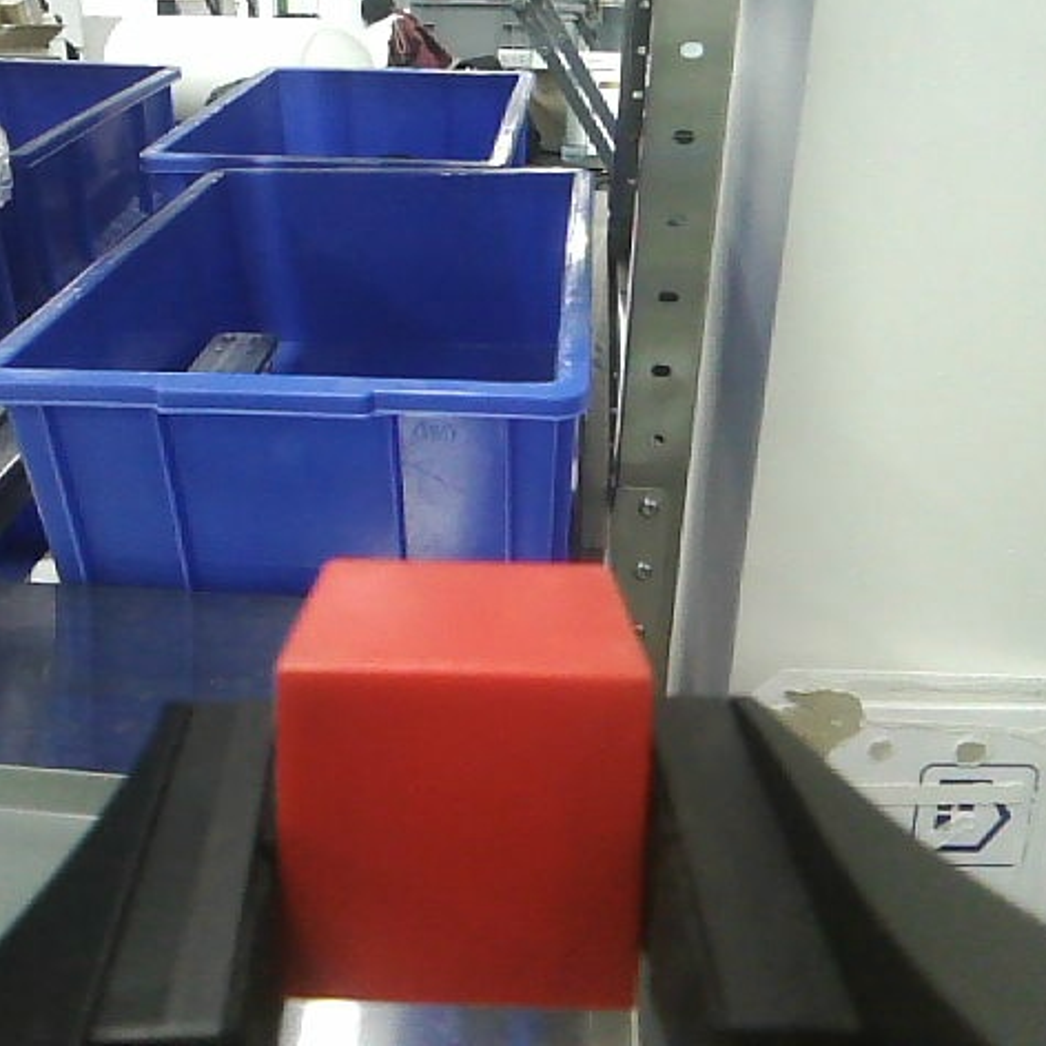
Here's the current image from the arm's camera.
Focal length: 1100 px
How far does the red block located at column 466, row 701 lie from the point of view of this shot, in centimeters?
8.9 cm
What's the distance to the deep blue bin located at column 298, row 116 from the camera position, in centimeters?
140.8 cm
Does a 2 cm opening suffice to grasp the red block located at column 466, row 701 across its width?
no
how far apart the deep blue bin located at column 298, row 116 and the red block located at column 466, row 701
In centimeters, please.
141.9 cm
